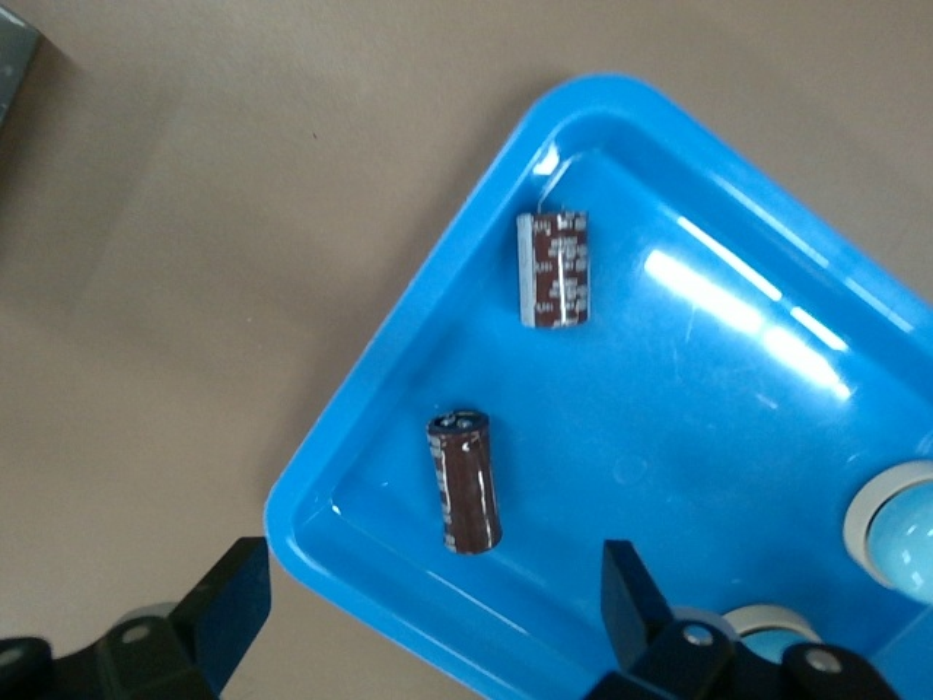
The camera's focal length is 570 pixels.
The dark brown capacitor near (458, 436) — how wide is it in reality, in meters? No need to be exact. 0.02
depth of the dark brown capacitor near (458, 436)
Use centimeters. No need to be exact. 25
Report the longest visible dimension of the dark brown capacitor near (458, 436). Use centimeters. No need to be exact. 6
